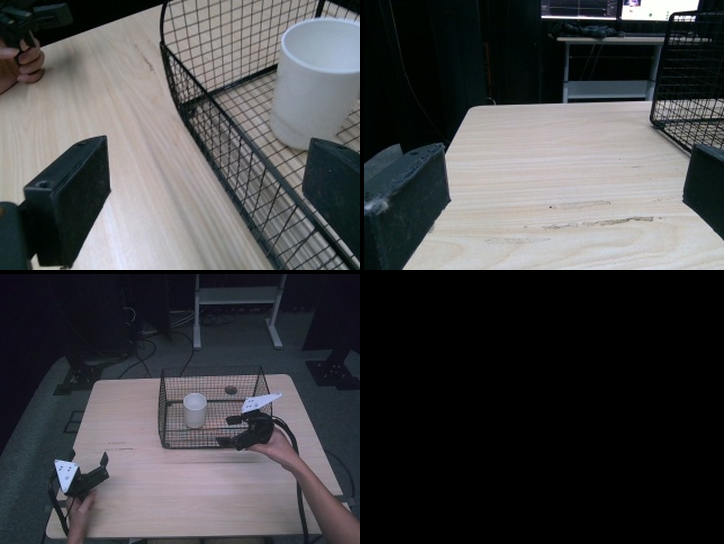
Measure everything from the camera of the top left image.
(1) In the real world, how wide is the cup @ (323, 79) (inches)? No need to be exact. Return JSON.
Solution: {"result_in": 3}
